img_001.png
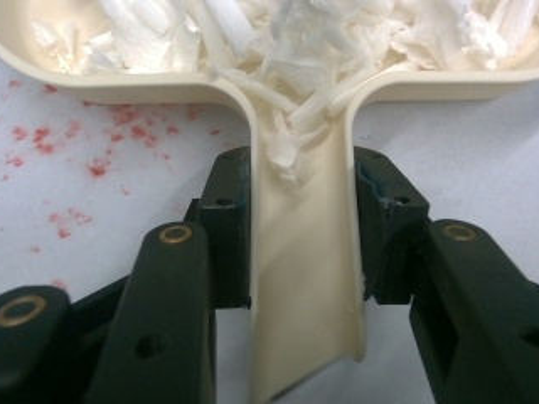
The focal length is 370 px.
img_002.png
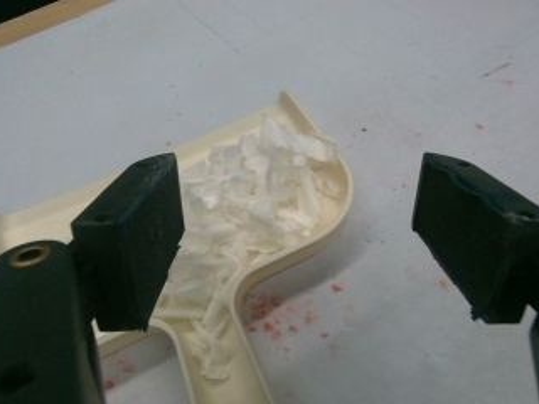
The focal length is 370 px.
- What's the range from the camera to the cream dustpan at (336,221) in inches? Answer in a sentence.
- The distance between the lens and the cream dustpan at (336,221) is 6.1 in.
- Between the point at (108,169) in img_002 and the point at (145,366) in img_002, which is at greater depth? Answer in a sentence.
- Of the point at (108,169) in img_002 and the point at (145,366) in img_002, the one farther from the camera is the point at (108,169) in img_002.
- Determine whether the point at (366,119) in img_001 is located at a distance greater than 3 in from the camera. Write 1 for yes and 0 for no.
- 1
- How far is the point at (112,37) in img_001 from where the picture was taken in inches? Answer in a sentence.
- From where the picture was taken, the point at (112,37) in img_001 is about 4.1 in away.
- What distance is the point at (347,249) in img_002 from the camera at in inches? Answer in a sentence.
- The distance between the lens and the point at (347,249) in img_002 is 6.7 in.
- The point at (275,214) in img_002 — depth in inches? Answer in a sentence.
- The z-distance from the camera to the point at (275,214) in img_002 is 6.5 in.
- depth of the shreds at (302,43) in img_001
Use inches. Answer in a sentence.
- The shreds at (302,43) in img_001 is at a depth of 3.7 in.
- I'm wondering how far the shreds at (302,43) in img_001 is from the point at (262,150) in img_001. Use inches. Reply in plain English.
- Straight-line distance, the point at (262,150) in img_001 to the shreds at (302,43) in img_001: 1.2 in.
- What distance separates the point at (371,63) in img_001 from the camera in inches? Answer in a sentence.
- The point at (371,63) in img_001 has a depth from the camera of 3.8 in.
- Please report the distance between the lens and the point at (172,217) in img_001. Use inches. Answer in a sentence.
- The z-distance from the camera to the point at (172,217) in img_001 is 4.4 in.
